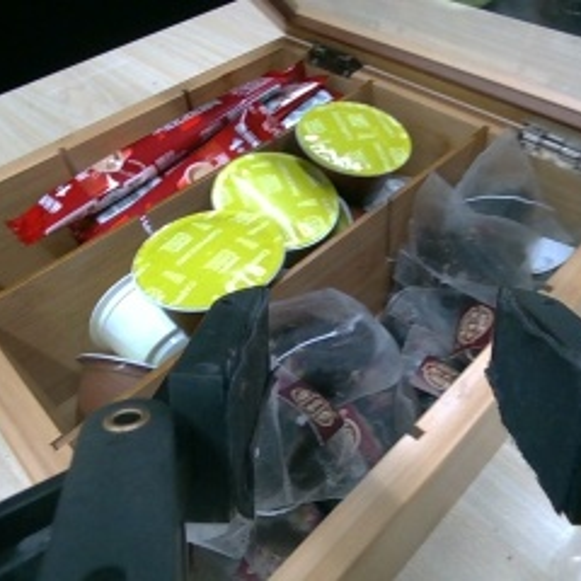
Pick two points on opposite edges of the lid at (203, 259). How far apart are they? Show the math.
True size ≈ 5.2 cm
Endpoints: (140, 286), (278, 228)
Size in pixels = √((278 - 140)² + (286 - 228)²) = 150 px
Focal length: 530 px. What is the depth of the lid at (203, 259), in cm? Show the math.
Distance from the camera = focal length · true size / size in pixels = 530 · 5.2 / 150 = 18.4 cm
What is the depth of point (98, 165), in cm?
22.4
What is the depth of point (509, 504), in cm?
20.1
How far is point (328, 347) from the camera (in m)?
0.174
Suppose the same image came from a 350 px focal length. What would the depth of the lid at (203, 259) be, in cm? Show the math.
Distance from the camera = focal length · true size / size in pixels = 350 · 5.2 / 150 = 12.1 cm
